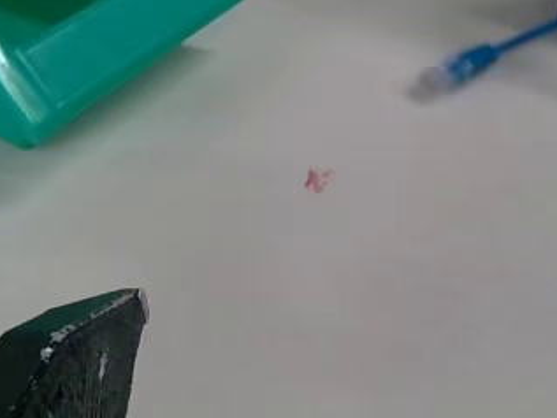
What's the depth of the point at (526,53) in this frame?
Roughly 32.1 centimetres.
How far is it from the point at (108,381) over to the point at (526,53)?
Estimated: 28.7 centimetres.
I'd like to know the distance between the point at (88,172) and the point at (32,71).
Approximately 4.2 centimetres.
